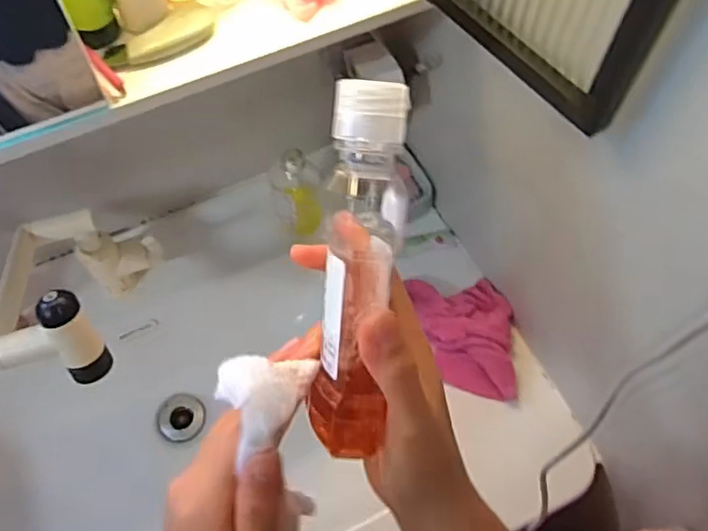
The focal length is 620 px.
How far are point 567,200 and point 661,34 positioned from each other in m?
0.207

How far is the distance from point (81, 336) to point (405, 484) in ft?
1.066

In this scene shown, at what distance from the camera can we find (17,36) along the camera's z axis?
76.0cm

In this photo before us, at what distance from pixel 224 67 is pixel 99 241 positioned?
0.925 feet

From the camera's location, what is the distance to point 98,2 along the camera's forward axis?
17.40 inches

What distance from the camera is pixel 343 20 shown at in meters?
0.488

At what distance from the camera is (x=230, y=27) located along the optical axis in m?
0.485

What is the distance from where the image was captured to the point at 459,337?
691 mm

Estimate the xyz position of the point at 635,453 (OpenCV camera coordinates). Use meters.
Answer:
(0.256, 0.170, 0.597)

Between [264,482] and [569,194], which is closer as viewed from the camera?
[264,482]

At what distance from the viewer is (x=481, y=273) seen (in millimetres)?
769

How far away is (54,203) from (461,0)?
54.2 cm

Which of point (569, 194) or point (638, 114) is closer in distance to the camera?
point (638, 114)

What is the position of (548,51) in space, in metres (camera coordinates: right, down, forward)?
(0.197, -0.222, 0.636)

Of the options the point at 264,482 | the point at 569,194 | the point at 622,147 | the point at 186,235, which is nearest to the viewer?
the point at 264,482

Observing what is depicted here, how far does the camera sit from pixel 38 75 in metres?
0.831

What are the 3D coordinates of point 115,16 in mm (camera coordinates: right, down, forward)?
(-191, -199, 471)

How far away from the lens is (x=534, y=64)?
451 mm

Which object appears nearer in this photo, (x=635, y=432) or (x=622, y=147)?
(x=622, y=147)

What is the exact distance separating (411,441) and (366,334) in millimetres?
56

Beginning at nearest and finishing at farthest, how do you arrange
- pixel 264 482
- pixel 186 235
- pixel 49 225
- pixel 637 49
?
pixel 264 482 → pixel 637 49 → pixel 49 225 → pixel 186 235

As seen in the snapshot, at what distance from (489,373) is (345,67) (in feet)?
1.247

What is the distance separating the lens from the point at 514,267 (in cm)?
70.5
